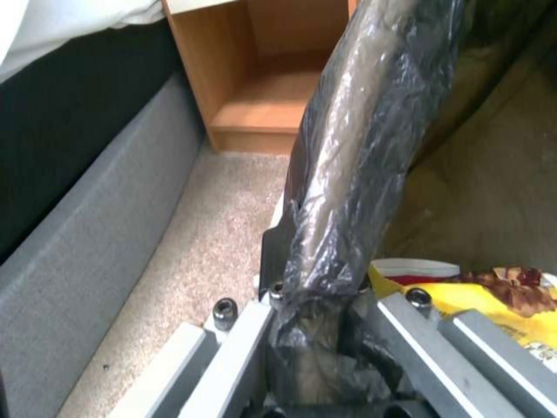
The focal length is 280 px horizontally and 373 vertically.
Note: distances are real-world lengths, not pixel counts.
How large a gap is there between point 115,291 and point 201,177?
0.307m

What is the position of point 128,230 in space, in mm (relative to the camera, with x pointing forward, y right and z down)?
(594, -314, 30)

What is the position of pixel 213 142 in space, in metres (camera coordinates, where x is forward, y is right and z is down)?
(0.817, -0.186, -0.147)

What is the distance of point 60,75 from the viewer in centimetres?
45.1

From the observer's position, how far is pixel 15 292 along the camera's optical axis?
0.419 metres

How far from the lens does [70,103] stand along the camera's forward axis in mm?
472

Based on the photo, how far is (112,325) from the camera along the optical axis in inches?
22.81

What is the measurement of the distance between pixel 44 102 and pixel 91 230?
17.4cm

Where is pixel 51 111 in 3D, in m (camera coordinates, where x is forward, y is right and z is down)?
(0.447, -0.360, -0.118)

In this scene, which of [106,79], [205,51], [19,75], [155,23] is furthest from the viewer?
[205,51]

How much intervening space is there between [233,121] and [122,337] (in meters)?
0.462

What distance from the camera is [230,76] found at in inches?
32.58

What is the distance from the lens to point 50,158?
456 mm

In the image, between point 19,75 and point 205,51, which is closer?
point 19,75

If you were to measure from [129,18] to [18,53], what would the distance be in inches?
8.22

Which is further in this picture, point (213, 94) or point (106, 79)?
point (213, 94)

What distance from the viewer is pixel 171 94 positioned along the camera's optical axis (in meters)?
0.684

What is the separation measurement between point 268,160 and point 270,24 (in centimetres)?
36.3

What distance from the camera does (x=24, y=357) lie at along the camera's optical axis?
1.435 feet

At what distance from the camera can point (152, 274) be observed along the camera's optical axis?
2.074 ft

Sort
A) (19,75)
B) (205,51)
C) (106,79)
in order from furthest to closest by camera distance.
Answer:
1. (205,51)
2. (106,79)
3. (19,75)

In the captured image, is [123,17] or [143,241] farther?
[143,241]

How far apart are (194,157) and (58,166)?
0.352m
